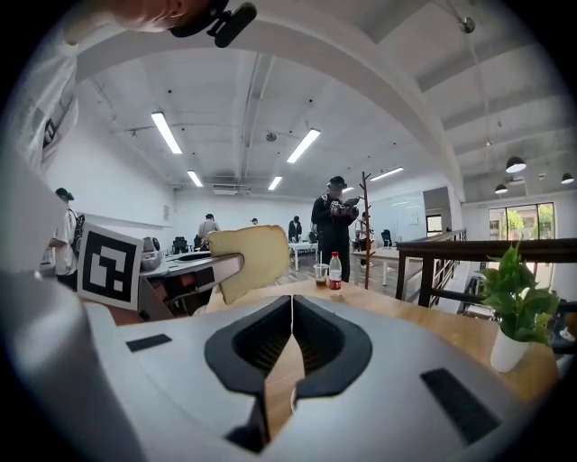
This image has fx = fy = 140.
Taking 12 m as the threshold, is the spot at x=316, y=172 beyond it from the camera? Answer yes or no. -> No.
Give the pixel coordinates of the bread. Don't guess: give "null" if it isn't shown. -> x=248, y=257
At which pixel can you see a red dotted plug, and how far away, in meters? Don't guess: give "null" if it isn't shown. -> null
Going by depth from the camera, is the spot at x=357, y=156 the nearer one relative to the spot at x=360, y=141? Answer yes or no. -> No.
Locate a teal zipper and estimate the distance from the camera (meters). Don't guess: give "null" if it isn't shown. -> null
